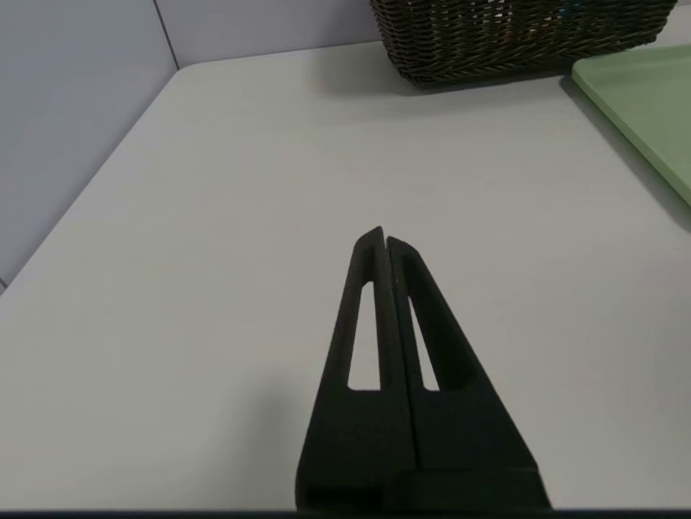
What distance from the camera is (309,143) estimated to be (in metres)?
0.399

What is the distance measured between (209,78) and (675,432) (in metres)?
0.558

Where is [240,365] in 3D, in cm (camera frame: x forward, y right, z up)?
(23.1, -5.3, -5.3)

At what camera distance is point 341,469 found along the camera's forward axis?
62 millimetres

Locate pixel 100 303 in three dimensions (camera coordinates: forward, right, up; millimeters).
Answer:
(280, -148, -26)

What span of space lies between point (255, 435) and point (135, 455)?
0.176 ft

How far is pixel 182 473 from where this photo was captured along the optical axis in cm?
19.2

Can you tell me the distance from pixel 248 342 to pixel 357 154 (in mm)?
193

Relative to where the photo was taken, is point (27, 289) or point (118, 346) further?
point (27, 289)

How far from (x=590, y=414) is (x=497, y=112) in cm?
28.4

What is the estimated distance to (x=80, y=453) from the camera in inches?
8.06

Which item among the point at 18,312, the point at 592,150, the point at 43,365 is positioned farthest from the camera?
the point at 592,150

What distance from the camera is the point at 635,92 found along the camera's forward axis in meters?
0.389

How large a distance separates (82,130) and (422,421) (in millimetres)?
432

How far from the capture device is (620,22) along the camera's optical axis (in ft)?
1.316

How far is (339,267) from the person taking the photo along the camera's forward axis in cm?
27.6

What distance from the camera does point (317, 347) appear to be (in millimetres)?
233

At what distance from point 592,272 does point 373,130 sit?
22.4 centimetres

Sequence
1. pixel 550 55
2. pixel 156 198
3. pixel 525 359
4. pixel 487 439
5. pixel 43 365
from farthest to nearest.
pixel 550 55 → pixel 156 198 → pixel 43 365 → pixel 525 359 → pixel 487 439

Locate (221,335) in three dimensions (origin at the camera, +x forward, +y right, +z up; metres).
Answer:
(0.248, -0.066, -0.041)

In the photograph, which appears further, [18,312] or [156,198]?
[156,198]

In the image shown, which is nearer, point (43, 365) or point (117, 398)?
point (117, 398)

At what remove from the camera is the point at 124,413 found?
21.8 cm
